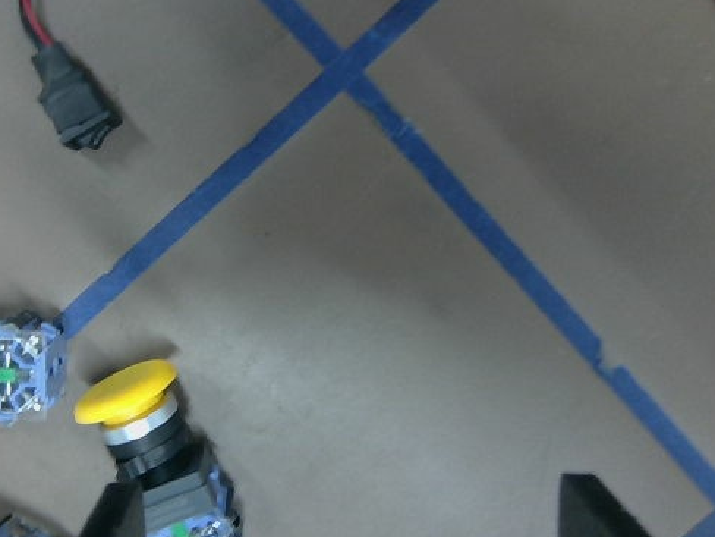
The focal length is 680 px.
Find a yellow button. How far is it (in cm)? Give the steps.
Location: (128, 393)
Edge pixels: (76, 421), (176, 371)
Size in the image = sqrt((176 - 76)^2 + (421 - 371)^2) = 112 px
Physical size: about 3.8 cm
Depth = focal length * physical size / size in the image = 680 * 3.8 / 112 = 23.1 cm
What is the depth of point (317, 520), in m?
0.275
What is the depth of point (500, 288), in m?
0.268
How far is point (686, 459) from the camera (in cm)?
27.6
